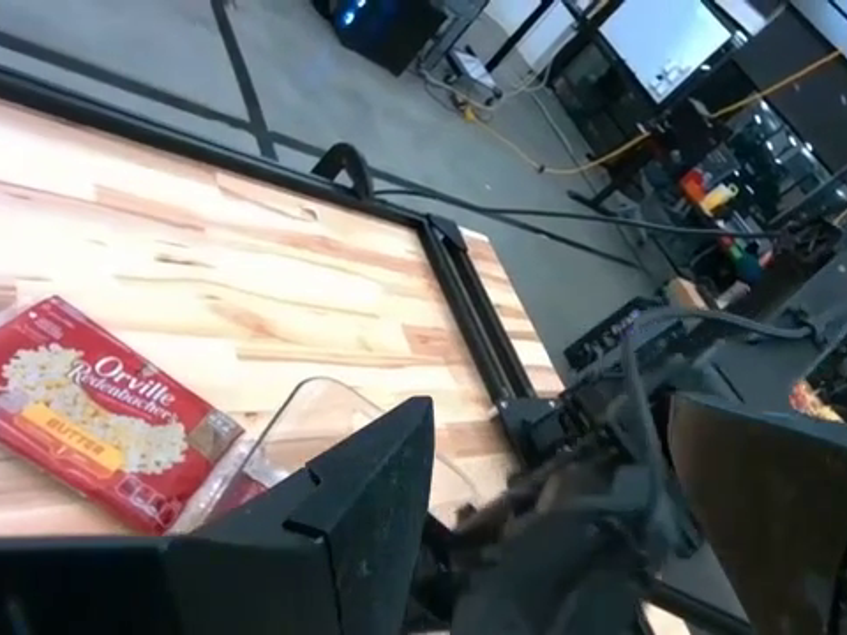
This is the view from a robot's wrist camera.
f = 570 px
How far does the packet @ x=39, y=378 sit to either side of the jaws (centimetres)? Maybe 30.4 centimetres to the left.
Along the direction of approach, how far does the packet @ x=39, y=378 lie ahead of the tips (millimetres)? 230 millimetres forward.
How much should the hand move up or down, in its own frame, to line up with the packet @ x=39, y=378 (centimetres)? You'd move 10.1 centimetres down.
